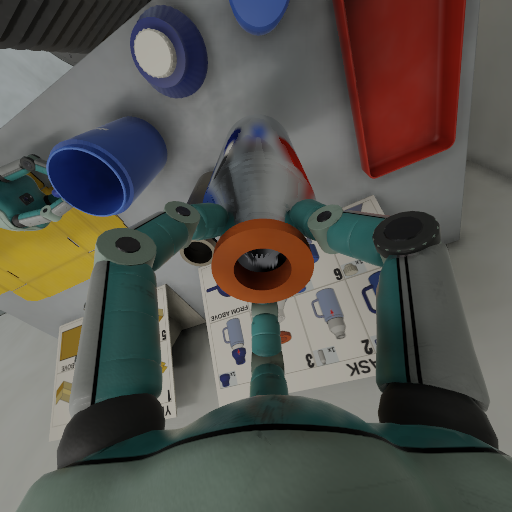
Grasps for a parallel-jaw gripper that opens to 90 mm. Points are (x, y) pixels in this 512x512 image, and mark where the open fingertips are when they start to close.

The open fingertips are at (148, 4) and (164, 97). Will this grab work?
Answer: Yes

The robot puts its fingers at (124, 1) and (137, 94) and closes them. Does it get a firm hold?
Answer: No

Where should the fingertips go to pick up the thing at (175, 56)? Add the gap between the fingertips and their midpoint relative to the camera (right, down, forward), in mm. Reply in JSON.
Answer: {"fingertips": [[156, 3], [168, 99]], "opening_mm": 86, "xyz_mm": [-112, -242, 278]}

